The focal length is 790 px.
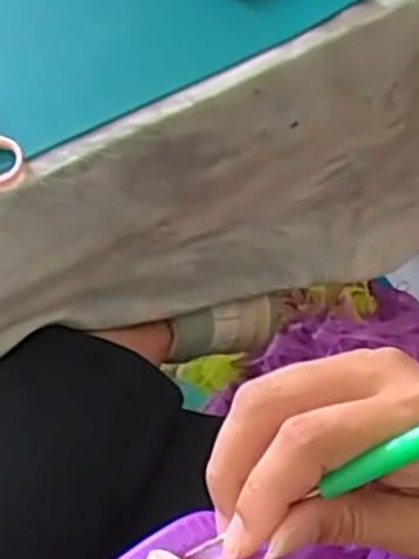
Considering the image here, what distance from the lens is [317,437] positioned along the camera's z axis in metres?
0.238

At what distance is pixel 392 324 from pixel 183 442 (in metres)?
0.445

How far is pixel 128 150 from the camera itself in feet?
1.511

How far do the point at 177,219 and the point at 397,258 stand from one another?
0.283 m

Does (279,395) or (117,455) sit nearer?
(279,395)

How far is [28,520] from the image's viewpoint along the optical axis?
16.28 inches

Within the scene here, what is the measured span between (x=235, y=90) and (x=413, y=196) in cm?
28.5

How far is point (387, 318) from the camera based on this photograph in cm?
98.0

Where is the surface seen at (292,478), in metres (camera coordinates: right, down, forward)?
(0.025, 0.061, 0.239)

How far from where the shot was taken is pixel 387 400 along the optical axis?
25.3cm

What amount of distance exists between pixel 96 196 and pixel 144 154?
38 mm

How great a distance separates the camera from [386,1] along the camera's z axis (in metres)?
0.512

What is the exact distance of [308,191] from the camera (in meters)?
0.627

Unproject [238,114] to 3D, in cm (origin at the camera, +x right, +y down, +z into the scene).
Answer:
(1.8, -10.4, 49.1)

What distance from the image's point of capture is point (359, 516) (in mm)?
259

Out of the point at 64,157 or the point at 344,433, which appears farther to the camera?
the point at 64,157

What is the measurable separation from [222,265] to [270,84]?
168 millimetres

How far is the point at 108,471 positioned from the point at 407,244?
393 millimetres

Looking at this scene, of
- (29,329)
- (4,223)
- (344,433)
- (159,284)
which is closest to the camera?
(344,433)

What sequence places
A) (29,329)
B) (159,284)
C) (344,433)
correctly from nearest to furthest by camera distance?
(344,433), (29,329), (159,284)

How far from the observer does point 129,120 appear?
468 mm

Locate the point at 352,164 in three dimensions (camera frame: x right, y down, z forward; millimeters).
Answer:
(113, -91, 614)

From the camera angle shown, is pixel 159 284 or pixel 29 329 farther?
pixel 159 284
